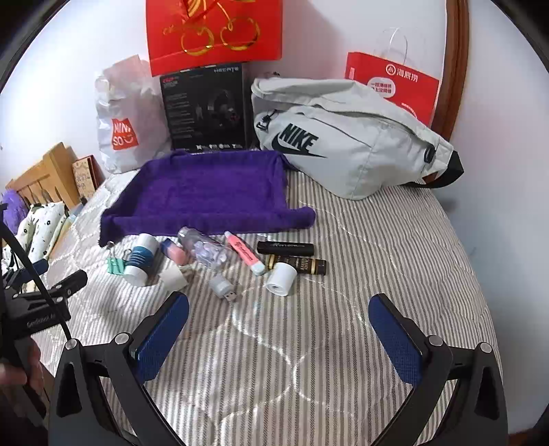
Question: What distance separates the spot at (x=350, y=266) from the camera? Reply in plain English.
Answer: It's 0.286 metres away.

Question: What is the depth value of the spot at (x=179, y=133)? Reply in plain English.
Answer: Looks like 0.471 metres.

Question: Depth reading at the spot at (x=295, y=283)? Reply in plain English.
Answer: Close to 0.269 metres.

Question: Estimate the distance between the camera and the spot at (x=325, y=289). Reply in plain English.
Answer: I'd say 0.263 metres.

Question: In this picture, how far from the camera is the spot at (x=199, y=389)? Reply in plain English.
Answer: About 0.171 metres from the camera.

Question: dist the spot at (x=179, y=133) to the spot at (x=131, y=187)? Reply in plain English.
Answer: Approximately 0.199 metres.

